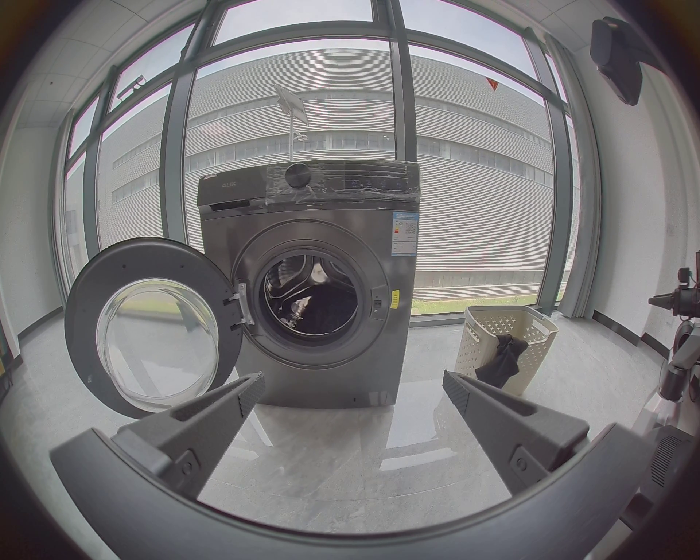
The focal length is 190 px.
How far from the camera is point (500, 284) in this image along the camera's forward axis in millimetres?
1243

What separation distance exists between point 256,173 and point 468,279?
1.386m

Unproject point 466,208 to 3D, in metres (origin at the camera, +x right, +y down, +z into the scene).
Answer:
(0.748, -0.457, 1.049)

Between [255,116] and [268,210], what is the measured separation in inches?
40.93

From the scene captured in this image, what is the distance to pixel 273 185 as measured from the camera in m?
0.408

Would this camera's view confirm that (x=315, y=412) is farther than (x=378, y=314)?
Yes

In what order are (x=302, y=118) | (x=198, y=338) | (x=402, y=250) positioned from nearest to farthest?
1. (x=198, y=338)
2. (x=402, y=250)
3. (x=302, y=118)

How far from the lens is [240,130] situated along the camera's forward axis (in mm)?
897

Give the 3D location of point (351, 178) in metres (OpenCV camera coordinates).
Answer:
(0.005, -0.236, 0.412)

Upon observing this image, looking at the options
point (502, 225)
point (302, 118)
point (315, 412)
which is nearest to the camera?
point (315, 412)

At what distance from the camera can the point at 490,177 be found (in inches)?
38.69

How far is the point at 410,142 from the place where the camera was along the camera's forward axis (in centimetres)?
82.7

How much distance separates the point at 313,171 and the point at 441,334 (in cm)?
118.1

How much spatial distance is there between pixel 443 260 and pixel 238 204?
1.165 m

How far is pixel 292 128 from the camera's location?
0.910m

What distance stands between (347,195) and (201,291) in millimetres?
419

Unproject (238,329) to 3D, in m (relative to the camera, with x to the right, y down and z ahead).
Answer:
(-0.310, 0.141, 0.478)

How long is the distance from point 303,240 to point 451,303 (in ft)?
3.965

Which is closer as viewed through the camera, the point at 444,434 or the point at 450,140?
the point at 444,434

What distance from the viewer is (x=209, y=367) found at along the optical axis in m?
0.349

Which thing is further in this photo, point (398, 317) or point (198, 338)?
point (398, 317)

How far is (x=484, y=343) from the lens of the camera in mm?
558

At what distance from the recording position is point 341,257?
48.3 centimetres
